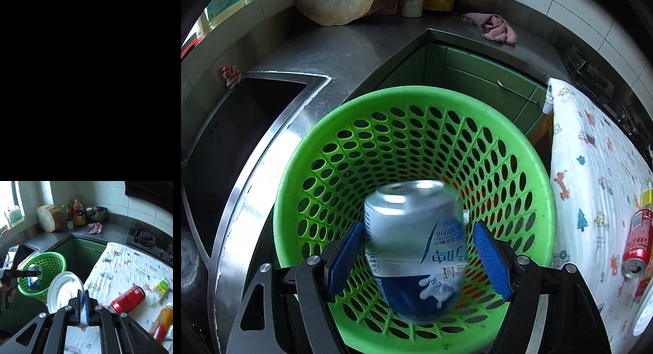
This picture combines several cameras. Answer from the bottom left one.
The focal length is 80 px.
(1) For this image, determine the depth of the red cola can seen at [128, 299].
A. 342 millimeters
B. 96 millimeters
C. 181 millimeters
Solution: C
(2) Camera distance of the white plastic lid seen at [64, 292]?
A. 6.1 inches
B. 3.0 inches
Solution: A
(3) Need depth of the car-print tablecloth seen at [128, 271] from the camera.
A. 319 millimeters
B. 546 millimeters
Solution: A
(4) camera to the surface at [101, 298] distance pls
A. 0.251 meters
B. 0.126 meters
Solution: A
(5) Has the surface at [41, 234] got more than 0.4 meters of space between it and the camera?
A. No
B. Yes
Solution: B
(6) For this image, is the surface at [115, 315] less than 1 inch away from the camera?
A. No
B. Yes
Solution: A
